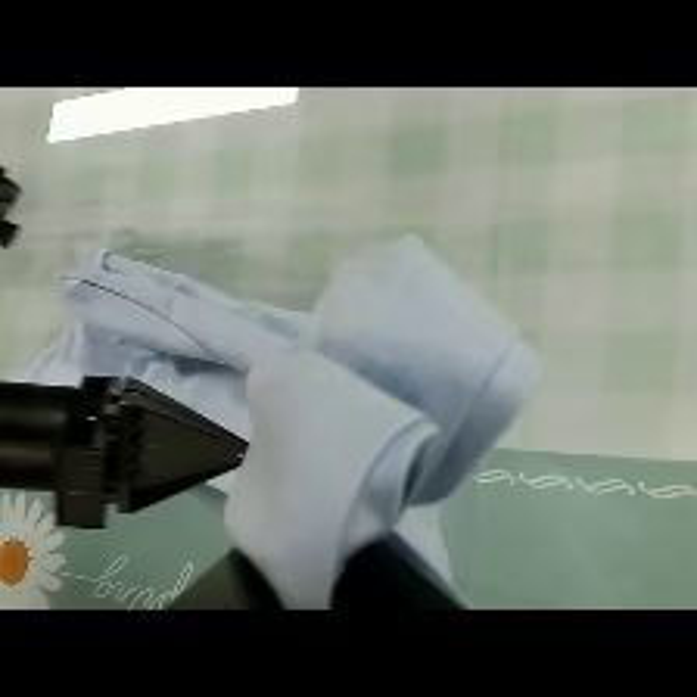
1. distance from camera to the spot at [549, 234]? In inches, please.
about 18.5 inches
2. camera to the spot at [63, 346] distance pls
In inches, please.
about 24.5 inches
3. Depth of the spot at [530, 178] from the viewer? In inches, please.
about 18.9 inches
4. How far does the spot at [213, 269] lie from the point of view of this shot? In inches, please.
about 22.9 inches
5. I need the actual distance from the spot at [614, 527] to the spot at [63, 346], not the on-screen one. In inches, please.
about 18.0 inches
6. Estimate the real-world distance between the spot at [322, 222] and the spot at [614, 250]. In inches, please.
about 8.2 inches
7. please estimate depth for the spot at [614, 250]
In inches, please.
about 17.8 inches
